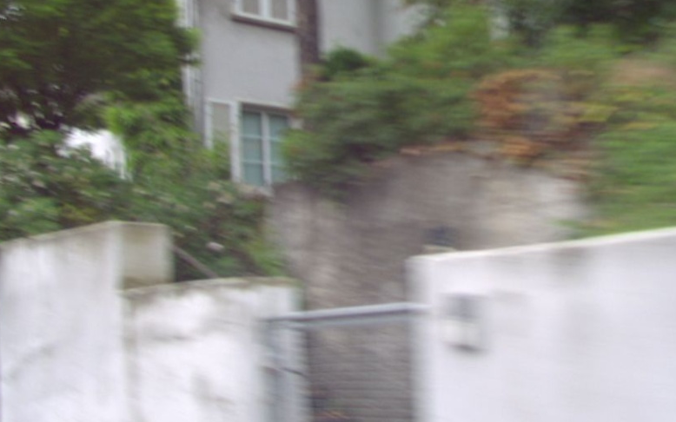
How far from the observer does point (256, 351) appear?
487 cm

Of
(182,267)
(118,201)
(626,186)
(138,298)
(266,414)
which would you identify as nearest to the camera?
(626,186)

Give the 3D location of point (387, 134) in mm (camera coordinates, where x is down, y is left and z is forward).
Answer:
(-567, -388, 6796)

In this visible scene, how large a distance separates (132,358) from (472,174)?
8.40 ft

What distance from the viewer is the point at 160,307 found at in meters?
5.33

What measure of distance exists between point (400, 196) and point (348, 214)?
50 cm

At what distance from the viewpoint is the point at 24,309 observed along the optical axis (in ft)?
21.8

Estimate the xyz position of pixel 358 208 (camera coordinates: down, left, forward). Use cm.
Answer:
(-1, -16, 669)

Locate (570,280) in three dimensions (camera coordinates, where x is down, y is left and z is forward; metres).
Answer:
(0.27, -0.94, 3.45)

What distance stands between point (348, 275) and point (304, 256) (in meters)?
0.53

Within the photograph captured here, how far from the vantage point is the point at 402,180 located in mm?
6435

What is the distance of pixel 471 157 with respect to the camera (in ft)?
19.8

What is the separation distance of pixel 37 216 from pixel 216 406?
10.4 feet

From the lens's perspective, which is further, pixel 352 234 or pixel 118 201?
pixel 118 201

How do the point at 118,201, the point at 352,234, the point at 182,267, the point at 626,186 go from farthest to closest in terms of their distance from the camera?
the point at 118,201 → the point at 352,234 → the point at 182,267 → the point at 626,186

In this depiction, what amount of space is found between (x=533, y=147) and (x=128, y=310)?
2791 mm

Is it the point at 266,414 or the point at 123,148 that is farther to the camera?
the point at 123,148

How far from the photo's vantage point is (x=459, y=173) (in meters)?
6.08

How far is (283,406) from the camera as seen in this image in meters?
4.90

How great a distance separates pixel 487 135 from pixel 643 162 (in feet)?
5.32

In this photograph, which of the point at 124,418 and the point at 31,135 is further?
the point at 31,135

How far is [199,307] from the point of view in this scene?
5055 mm

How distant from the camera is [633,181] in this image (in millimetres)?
4587
